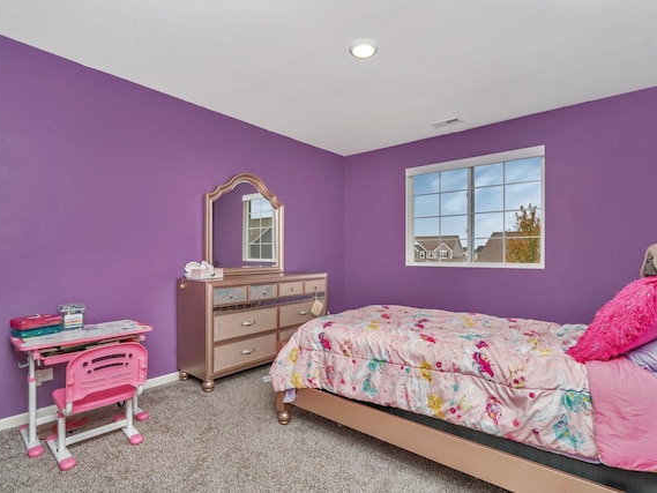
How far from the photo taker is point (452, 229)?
411 cm

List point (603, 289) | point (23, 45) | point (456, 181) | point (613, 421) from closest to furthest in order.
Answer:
point (613, 421) → point (23, 45) → point (603, 289) → point (456, 181)

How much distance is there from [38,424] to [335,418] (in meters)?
1.93

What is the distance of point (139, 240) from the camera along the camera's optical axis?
305cm

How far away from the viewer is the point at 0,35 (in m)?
2.38

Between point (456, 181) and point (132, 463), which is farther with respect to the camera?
point (456, 181)

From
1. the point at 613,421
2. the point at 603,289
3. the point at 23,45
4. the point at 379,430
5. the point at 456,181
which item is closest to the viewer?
the point at 613,421

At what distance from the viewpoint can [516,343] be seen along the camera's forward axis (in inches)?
75.9

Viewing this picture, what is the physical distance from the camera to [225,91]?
10.2 feet

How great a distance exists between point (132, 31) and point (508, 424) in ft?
10.0

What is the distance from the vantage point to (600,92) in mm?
2945

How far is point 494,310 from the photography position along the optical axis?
12.0 ft

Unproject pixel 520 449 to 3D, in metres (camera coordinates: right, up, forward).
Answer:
(0.88, -0.93, 1.60)

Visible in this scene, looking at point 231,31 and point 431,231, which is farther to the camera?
point 431,231

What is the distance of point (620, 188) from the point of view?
297cm

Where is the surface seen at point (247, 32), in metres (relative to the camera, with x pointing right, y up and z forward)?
(-0.50, 1.35, 2.27)

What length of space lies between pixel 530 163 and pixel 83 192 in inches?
157

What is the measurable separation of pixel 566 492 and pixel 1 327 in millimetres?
3292

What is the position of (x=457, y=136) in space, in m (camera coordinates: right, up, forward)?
(1.47, 1.24, 3.97)

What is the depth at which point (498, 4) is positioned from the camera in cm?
195

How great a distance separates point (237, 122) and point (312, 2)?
78.0 inches

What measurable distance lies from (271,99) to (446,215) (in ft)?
7.64
